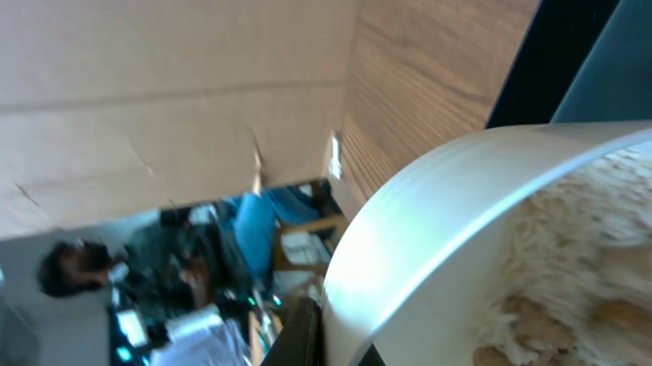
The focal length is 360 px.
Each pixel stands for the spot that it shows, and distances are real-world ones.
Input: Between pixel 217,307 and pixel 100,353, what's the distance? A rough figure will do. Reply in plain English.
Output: Measured in 3D, the distance from pixel 217,307 to pixel 100,353 is 175 cm.
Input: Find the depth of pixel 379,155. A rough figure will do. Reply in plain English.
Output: The range from the camera to pixel 379,155 is 41 cm.
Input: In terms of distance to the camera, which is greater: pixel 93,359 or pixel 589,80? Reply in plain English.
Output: As for pixel 93,359 and pixel 589,80, the farther away is pixel 93,359.
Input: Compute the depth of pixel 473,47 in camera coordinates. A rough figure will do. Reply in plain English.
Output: Looking through the camera, pixel 473,47 is about 26 cm away.
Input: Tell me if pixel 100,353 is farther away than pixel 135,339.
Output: yes
